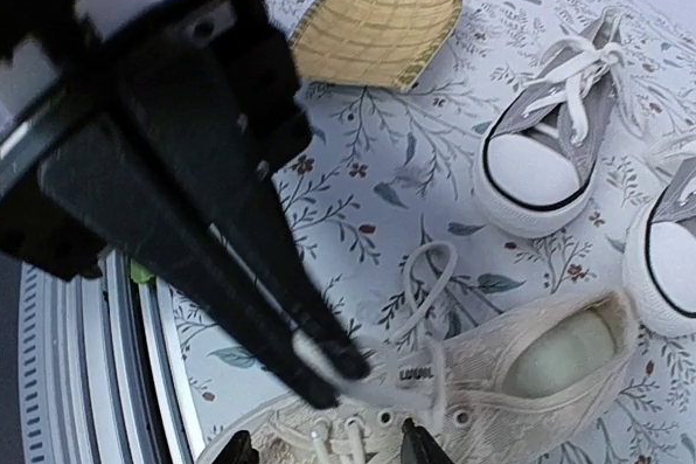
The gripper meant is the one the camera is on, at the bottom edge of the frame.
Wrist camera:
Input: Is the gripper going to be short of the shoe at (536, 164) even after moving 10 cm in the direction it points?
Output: Yes
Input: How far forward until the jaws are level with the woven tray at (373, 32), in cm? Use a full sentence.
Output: Only counting the approach direction, the woven tray at (373, 32) is forward of the fingertip plane by 39.0 cm.
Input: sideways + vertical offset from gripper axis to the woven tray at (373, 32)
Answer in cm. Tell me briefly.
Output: You'd move 5.4 cm to the right and 12.8 cm up.
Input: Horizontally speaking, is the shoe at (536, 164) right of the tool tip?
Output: Yes
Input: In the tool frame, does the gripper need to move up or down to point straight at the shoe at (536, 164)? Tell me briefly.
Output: It's up in the gripper's frame.
